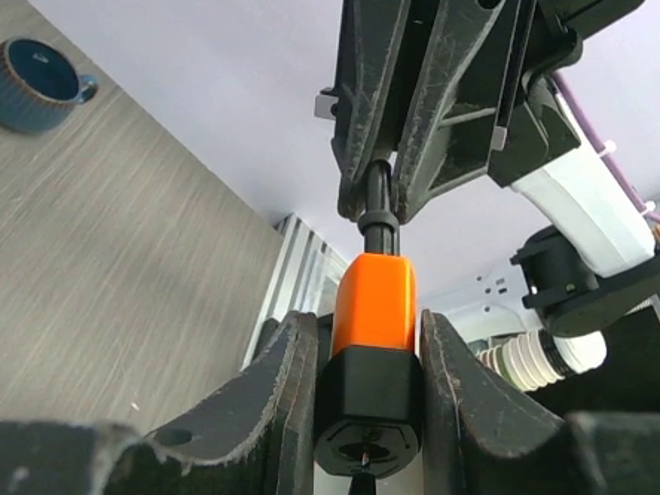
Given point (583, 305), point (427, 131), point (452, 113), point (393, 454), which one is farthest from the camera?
point (583, 305)

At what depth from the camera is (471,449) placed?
64mm

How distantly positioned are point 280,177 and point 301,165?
4.1 centimetres

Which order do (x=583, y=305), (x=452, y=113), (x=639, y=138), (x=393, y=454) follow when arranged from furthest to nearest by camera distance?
(x=639, y=138)
(x=583, y=305)
(x=452, y=113)
(x=393, y=454)

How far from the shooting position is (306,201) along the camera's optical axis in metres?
0.908

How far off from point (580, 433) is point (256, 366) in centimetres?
7.2

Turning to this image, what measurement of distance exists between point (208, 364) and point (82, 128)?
30.1cm

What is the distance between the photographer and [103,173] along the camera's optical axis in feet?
2.207

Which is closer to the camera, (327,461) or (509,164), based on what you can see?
(327,461)

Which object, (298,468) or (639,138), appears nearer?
(298,468)

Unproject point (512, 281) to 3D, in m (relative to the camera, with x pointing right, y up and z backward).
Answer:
(0.178, -0.033, -0.558)

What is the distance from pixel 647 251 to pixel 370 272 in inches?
14.92

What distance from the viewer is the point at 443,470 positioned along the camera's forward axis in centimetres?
8.4

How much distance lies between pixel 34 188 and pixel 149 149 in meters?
0.176

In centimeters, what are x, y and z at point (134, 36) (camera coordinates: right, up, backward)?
(-24.8, 26.9, -76.2)

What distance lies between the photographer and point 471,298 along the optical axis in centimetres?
58.2

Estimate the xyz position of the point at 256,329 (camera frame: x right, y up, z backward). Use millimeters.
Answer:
(-91, -103, -746)

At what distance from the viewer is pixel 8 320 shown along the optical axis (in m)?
0.518

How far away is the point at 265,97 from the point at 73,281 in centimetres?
35.5

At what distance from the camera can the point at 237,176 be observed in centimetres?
88.4

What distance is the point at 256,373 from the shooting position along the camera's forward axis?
0.099 metres

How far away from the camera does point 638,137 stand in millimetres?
743

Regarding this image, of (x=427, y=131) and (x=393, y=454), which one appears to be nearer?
(x=393, y=454)
